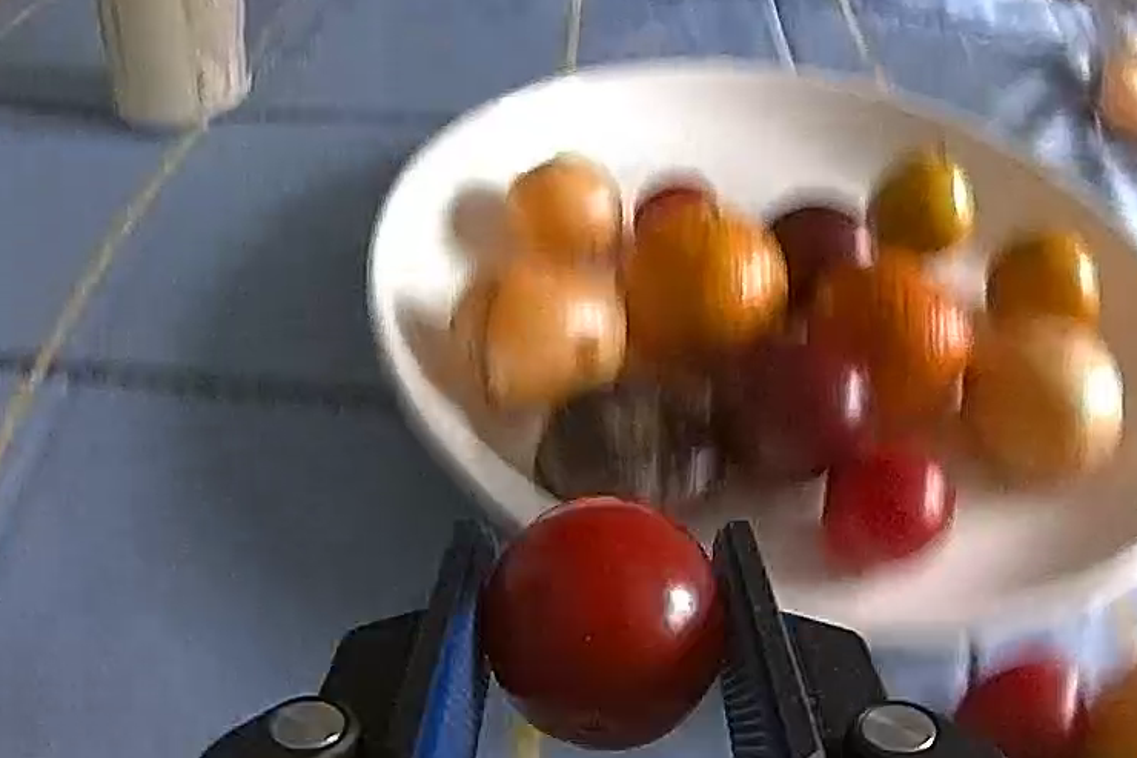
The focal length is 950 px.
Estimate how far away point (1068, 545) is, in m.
0.22
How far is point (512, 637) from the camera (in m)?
0.10
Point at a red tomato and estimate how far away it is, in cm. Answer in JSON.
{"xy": [1031, 709], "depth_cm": 17.1}
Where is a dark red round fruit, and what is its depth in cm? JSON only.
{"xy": [604, 625], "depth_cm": 10.0}
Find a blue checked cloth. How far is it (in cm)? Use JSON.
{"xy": [25, 452], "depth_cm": 23.0}
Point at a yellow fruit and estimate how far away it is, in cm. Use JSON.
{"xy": [921, 209], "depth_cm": 30.0}
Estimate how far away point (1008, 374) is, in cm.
23.5
